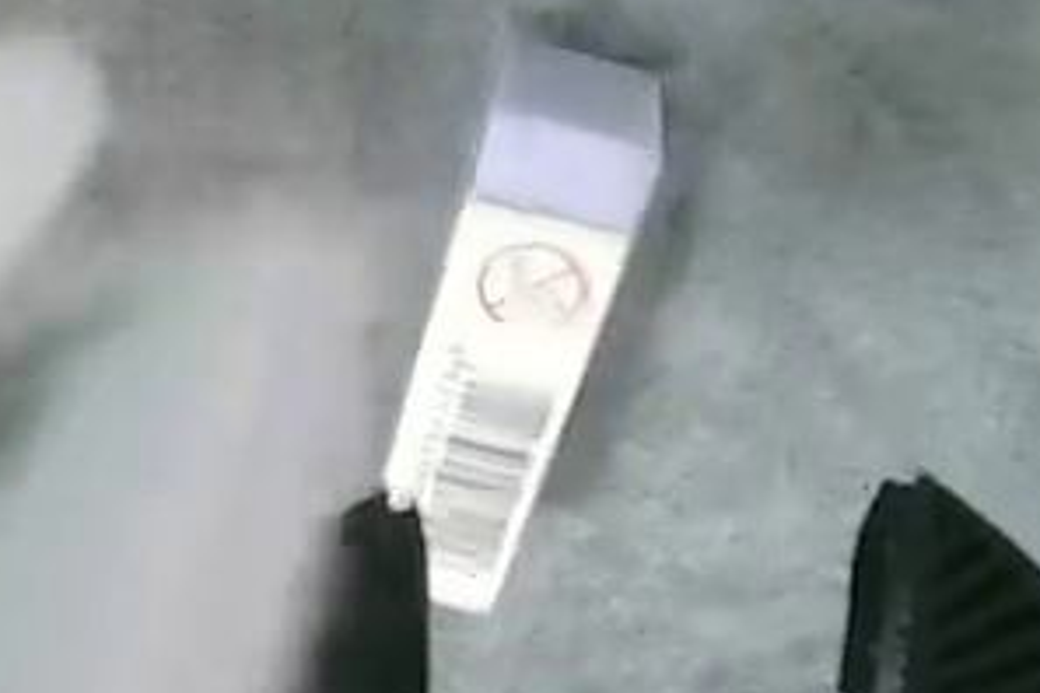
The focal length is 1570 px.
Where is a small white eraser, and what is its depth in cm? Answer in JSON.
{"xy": [576, 120], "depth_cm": 13.7}
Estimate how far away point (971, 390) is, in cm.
16.6
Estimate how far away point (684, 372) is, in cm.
16.7
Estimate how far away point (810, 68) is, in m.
0.14
